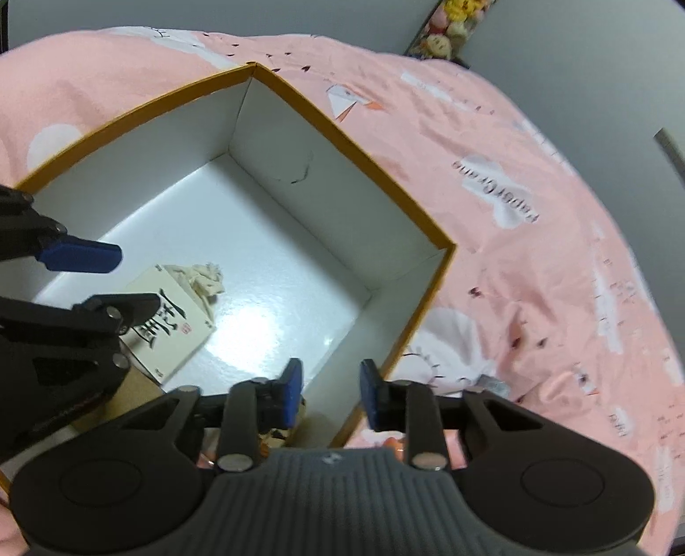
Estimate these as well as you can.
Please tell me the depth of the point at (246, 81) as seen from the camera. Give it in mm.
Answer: 220 mm
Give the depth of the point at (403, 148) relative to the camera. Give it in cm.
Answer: 42.9 cm
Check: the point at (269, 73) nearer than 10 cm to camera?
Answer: no
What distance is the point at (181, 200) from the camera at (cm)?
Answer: 26.1 cm
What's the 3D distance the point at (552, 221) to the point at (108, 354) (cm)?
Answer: 58.0 cm
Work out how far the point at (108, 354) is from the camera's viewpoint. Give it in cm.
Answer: 10.0 cm
